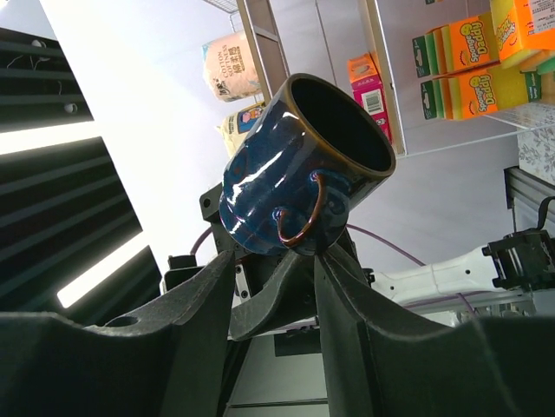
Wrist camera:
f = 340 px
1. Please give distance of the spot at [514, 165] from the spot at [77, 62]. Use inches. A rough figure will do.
Roughly 42 inches in a straight line.
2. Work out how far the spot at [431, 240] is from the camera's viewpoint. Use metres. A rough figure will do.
Depth: 0.83 metres.
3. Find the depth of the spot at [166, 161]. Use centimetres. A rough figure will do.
I'd say 89 centimetres.
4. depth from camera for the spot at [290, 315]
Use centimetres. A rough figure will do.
22 centimetres from the camera.
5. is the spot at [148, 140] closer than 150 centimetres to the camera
yep
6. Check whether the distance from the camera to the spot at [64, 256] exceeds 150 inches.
nope
